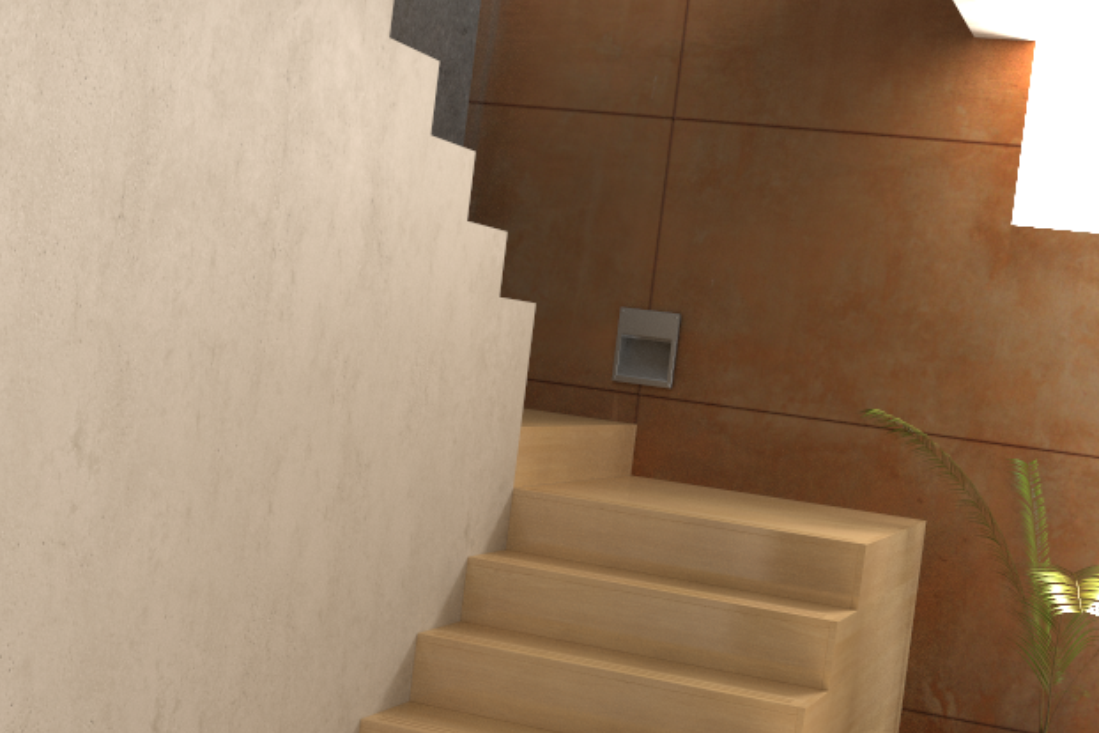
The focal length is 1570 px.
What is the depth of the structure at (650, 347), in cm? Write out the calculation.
Edge pixels: (650, 310), (641, 385)
Physical span ≈ 26.6 cm
Span in the image = √((650 - 641)² + (385 - 310)²) = 76 px
Distance from the camera = focal length × physical span / span in the image = 1570 × 26.6 / 76 = 549.5 cm
